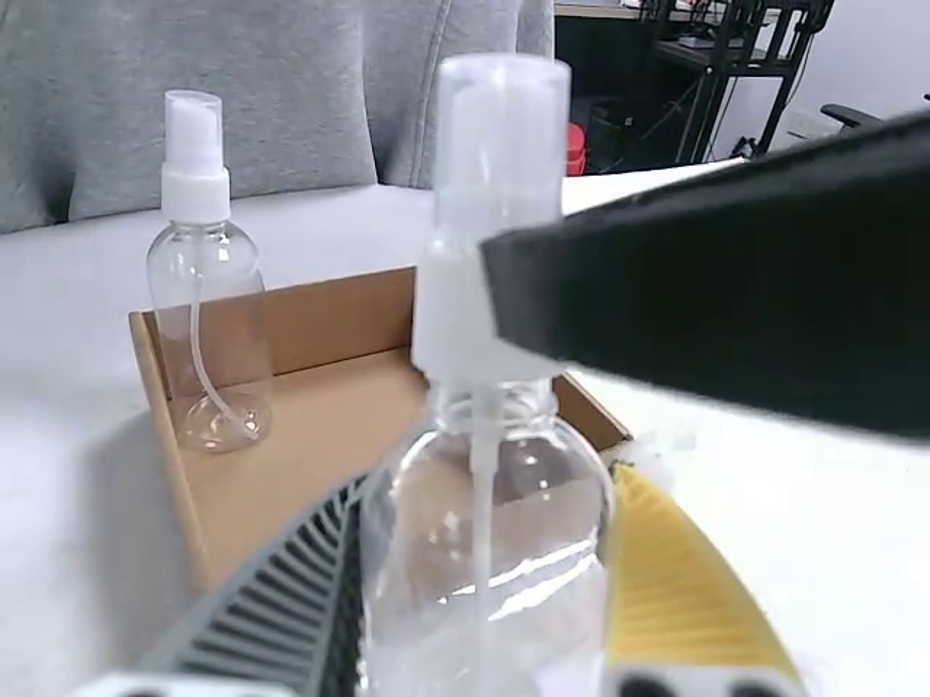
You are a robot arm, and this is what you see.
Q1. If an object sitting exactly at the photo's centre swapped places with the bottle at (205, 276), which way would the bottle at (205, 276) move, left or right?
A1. right

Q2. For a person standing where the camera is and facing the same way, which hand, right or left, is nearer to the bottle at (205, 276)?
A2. left

